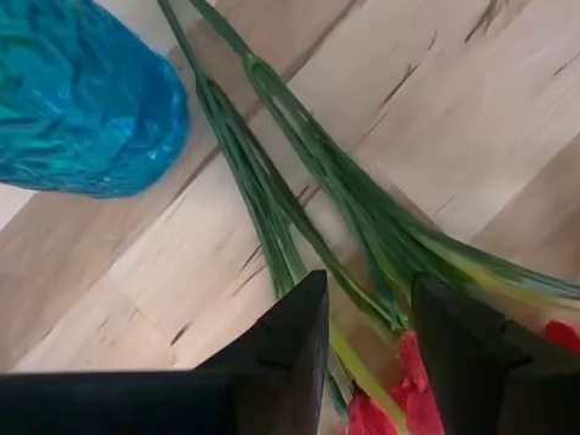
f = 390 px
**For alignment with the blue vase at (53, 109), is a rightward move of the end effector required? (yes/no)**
no

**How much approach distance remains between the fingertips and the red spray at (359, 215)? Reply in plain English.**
3.8 cm ahead.

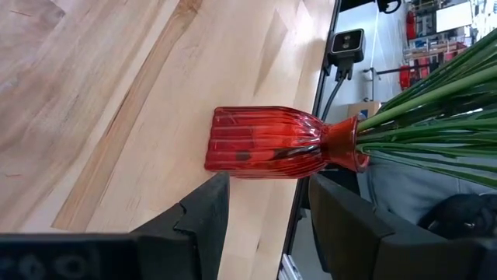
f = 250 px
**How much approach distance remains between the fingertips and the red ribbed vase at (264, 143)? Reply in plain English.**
6.7 cm ahead.

